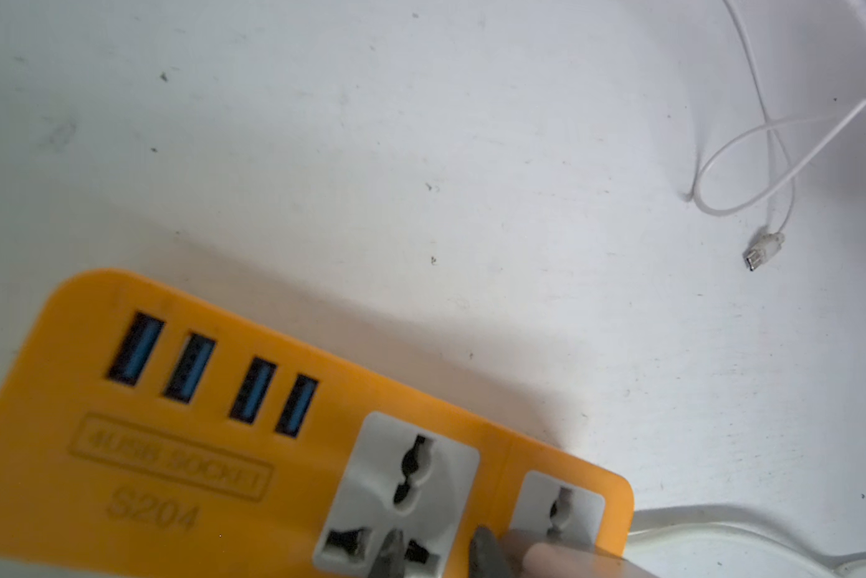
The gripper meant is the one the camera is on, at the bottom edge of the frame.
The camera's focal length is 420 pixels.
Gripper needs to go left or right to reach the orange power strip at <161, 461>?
left

